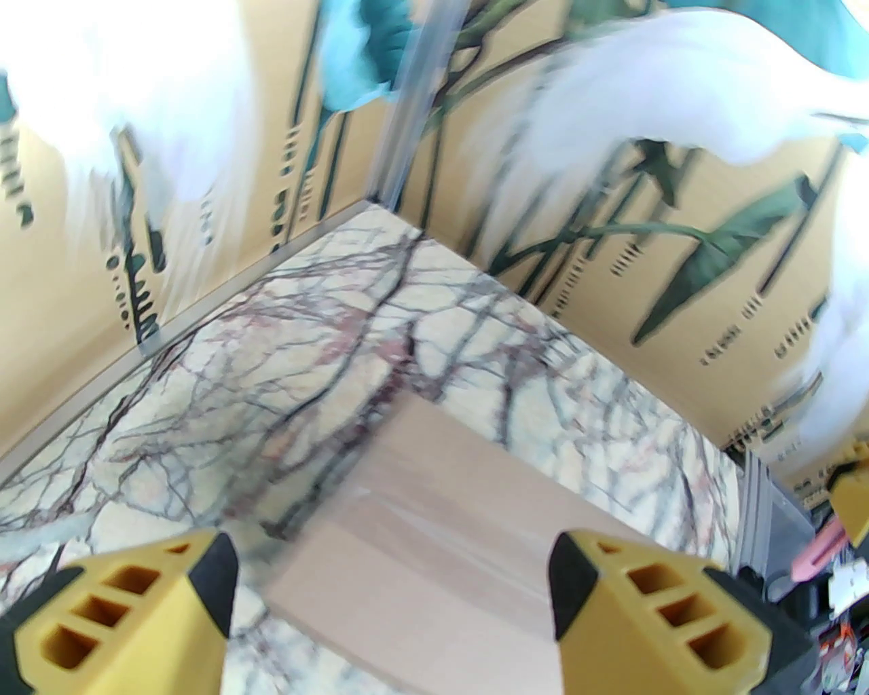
Would moving the gripper 33 millimetres in its pointing direction leave it still before the sealed box at [434, 516]?
Options: No | Yes
Answer:
Yes
How much left-right adjustment before the fingers are lined up with the sealed box at [434, 516]?
Options: right 27 millimetres | left 27 millimetres
Answer:
right 27 millimetres
